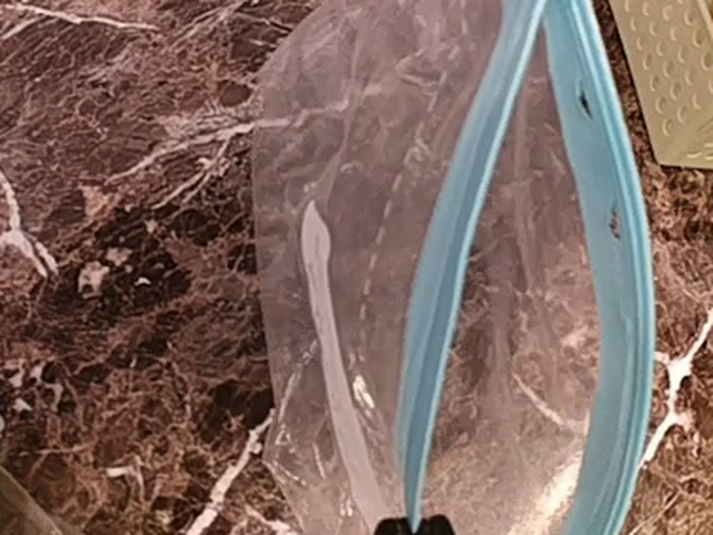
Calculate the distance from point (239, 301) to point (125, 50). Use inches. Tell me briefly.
Straight-line distance, point (239, 301) to point (125, 50): 5.5 in.
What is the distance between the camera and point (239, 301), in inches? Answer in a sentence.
From where the picture was taken, point (239, 301) is about 10.9 in away.
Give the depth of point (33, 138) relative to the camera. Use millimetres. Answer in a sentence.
From where the picture was taken, point (33, 138) is about 276 mm away.
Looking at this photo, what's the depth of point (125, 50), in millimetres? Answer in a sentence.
Measured from the camera, point (125, 50) is 299 mm away.
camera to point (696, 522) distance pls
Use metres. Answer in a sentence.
Measured from the camera, point (696, 522) is 0.288 m away.
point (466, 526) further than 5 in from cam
yes
